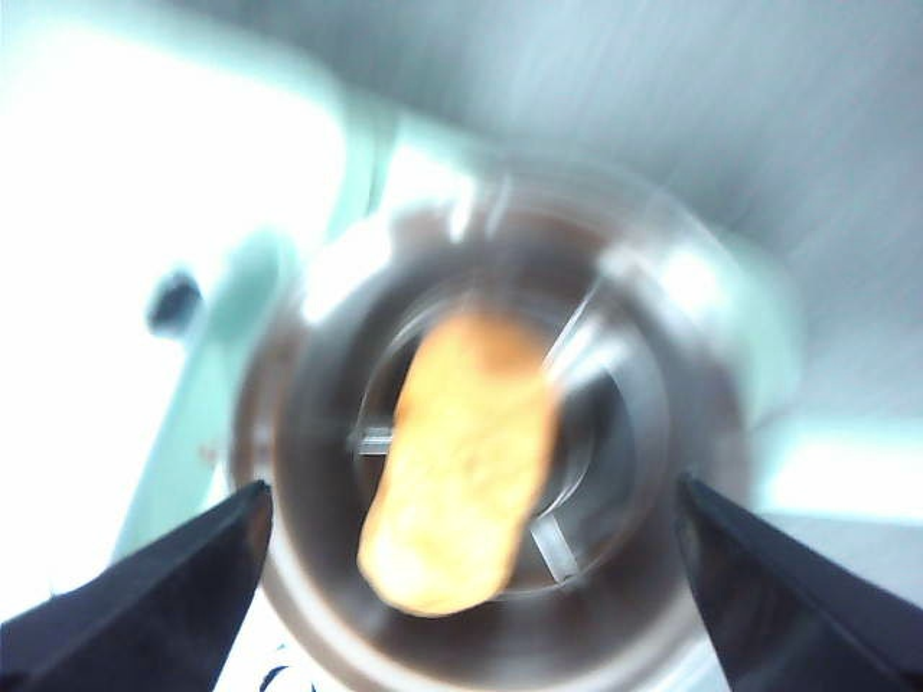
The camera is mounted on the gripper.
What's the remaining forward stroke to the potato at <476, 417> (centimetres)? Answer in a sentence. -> The along-axis distance from the fingertips to the potato at <476, 417> works out to 7 cm.
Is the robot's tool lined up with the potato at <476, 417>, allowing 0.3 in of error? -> no
